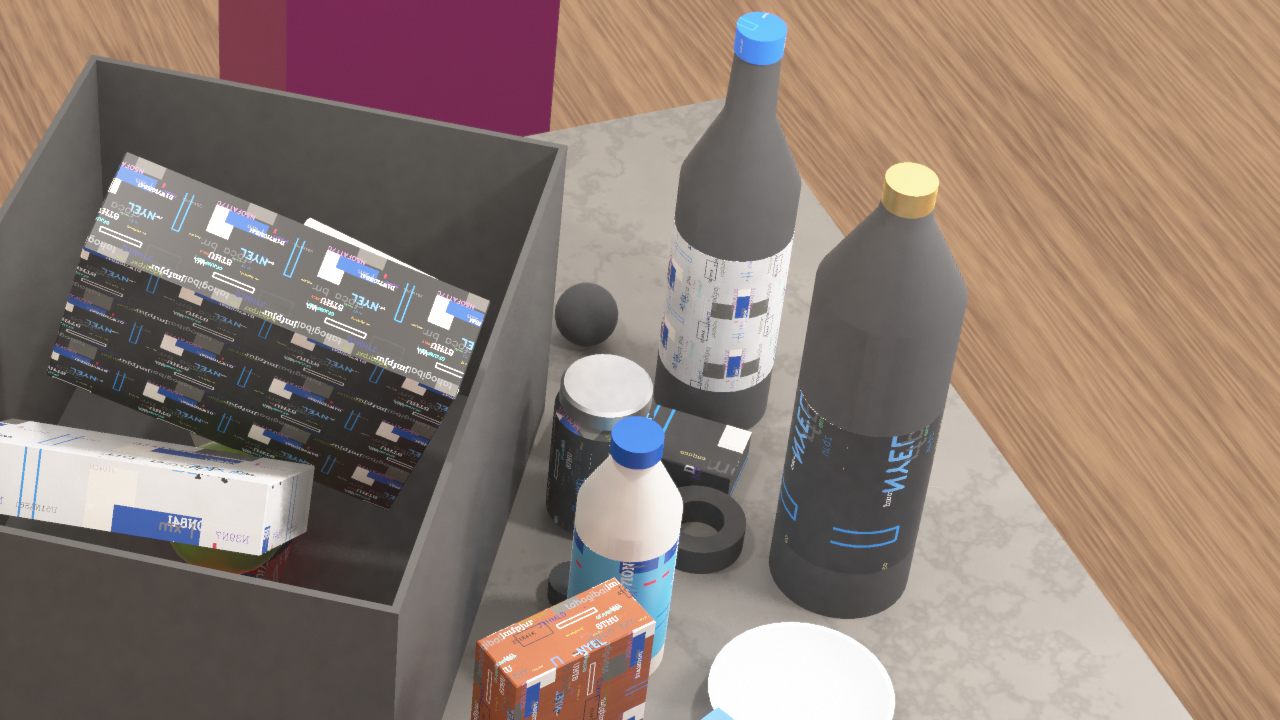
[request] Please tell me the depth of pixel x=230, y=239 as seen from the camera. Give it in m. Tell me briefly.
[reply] Roughly 1.51 m from the viewpoint.
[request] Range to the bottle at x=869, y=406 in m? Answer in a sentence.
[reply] The bottle at x=869, y=406 sits about 1.66 m away.
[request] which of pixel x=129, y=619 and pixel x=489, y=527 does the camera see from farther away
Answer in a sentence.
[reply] That's pixel x=489, y=527.
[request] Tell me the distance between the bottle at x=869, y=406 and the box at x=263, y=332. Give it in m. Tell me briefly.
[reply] About 0.36 m, straight-line.
